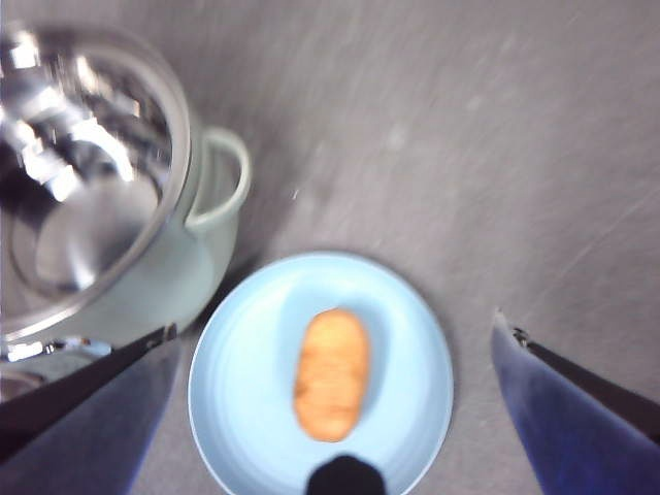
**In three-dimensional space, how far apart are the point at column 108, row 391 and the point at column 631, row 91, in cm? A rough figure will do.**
53

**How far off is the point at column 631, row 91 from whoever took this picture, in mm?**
460

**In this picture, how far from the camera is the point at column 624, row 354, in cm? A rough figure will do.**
37

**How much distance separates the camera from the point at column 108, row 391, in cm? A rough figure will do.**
8

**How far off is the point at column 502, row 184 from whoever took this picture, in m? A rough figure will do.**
0.43

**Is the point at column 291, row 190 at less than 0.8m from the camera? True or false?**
True

